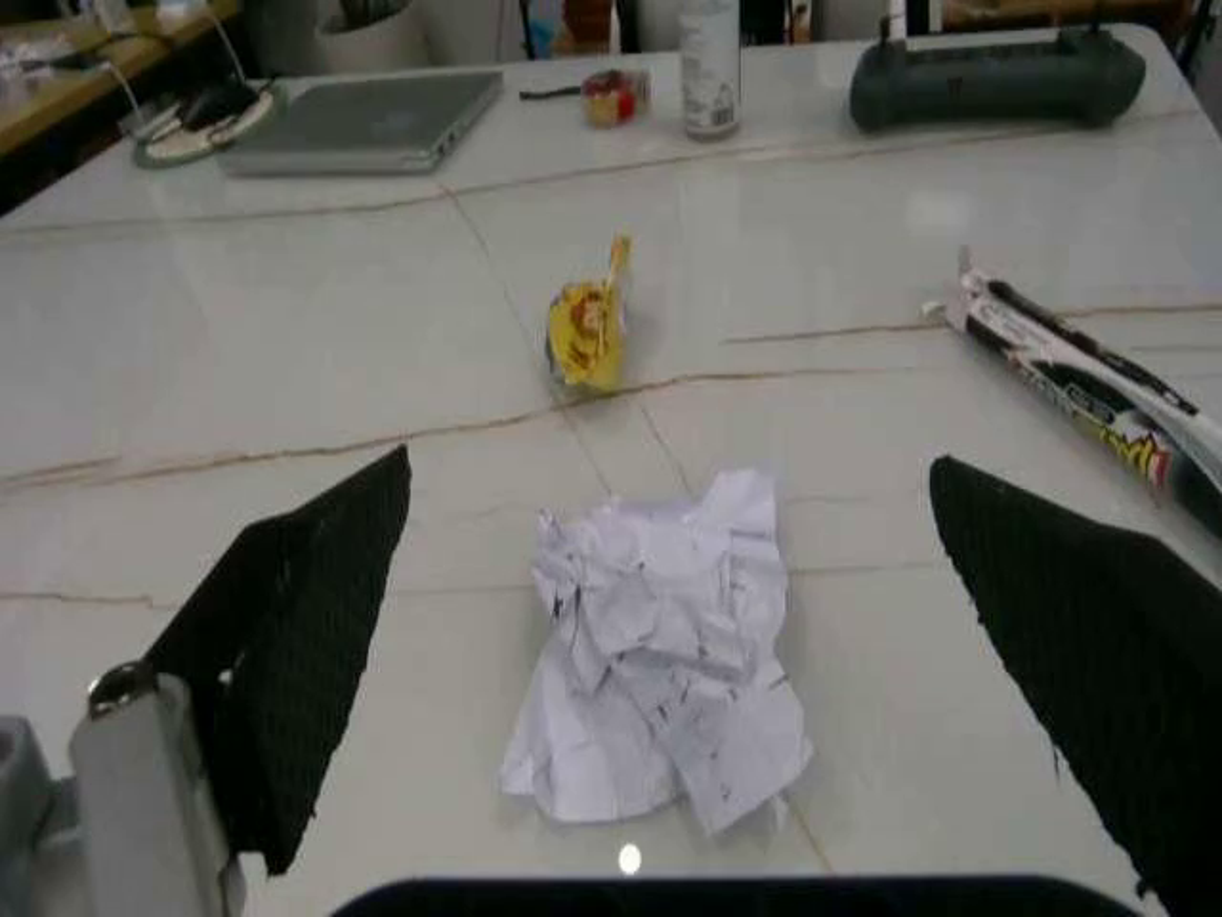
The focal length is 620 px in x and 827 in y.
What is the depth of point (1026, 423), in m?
0.328
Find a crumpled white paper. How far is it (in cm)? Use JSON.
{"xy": [659, 648], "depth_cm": 23.4}
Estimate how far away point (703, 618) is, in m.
0.238
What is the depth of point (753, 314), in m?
0.424
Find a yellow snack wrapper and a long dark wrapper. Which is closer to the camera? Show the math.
Yellow snack wrapper: pixel (589, 327), depth: about 41.6 cm
Long dark wrapper: pixel (1079, 373), depth: about 31.1 cm
Compare the depths: 31.1 < 41.6
Answer: long dark wrapper
